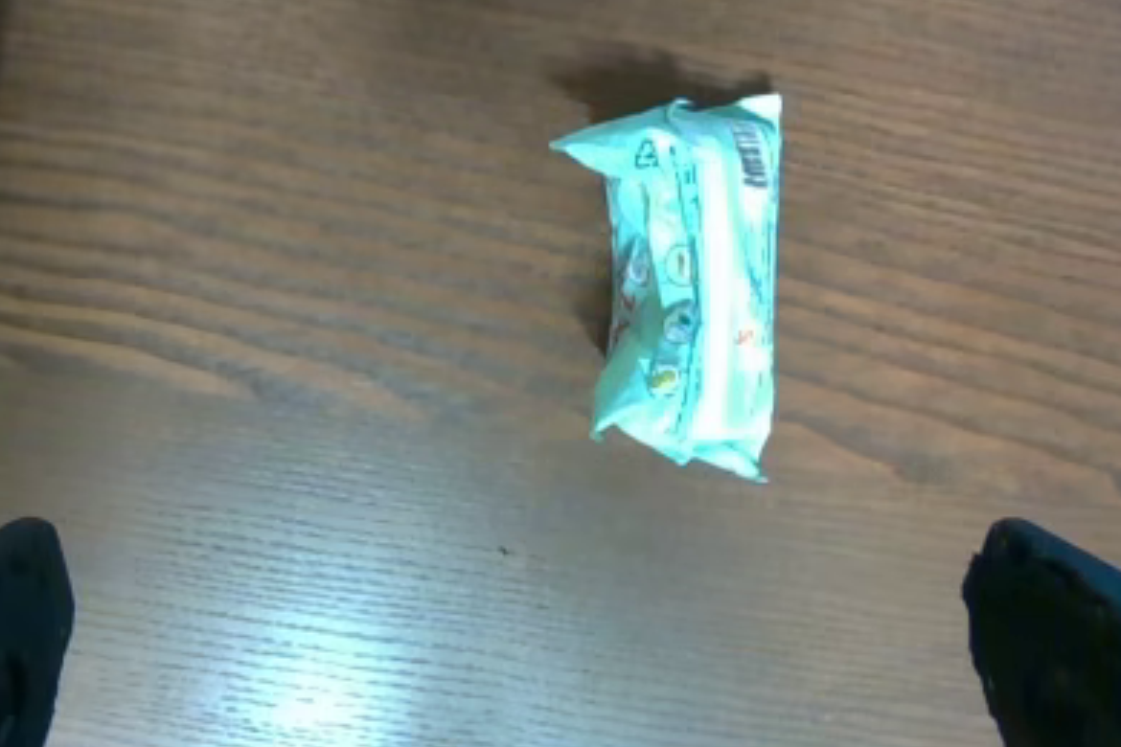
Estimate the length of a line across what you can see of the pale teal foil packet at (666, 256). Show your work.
Actual size ≈ 10.5 cm
Endpoints: (666, 107), (666, 452)
Apparent size = 452 - 107 = 345 px
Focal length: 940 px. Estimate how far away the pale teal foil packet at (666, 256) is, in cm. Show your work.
Distance = focal length × actual size / apparent size = 940 × 10.5 / 345 = 28.6 cm
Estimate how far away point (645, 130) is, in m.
0.284
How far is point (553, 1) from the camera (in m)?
0.326
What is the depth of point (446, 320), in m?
0.318
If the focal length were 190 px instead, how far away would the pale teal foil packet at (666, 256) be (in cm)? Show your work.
Distance = focal length × actual size / apparent size = 190 × 10.5 / 345 = 5.8 cm
